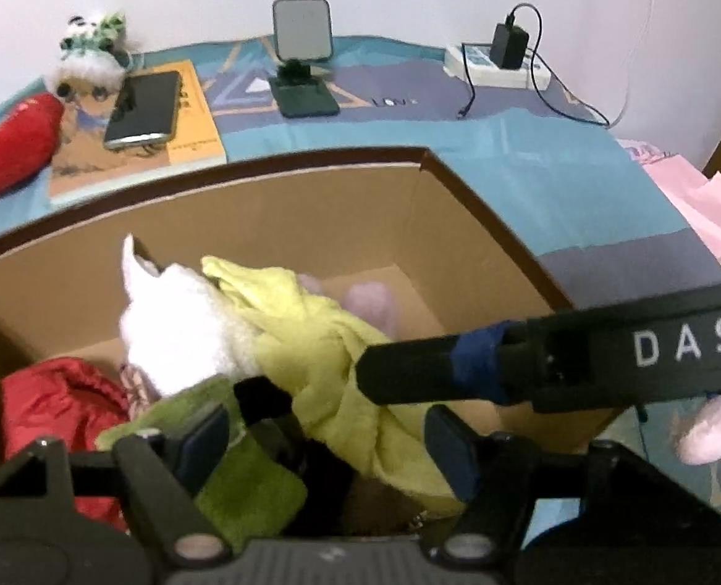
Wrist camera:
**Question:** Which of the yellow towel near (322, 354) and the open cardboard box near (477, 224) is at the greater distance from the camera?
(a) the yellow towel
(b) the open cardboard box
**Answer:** b

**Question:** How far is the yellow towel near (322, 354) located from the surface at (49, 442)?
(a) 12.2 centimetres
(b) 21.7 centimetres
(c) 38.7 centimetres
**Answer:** a

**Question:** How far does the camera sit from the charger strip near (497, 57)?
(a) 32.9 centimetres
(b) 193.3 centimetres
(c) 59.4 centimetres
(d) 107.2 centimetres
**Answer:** c

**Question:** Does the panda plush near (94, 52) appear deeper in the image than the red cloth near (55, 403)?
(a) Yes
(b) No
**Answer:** a

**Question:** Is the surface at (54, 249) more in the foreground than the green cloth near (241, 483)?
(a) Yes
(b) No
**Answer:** b

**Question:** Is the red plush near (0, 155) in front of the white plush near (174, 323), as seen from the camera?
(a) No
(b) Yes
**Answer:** a

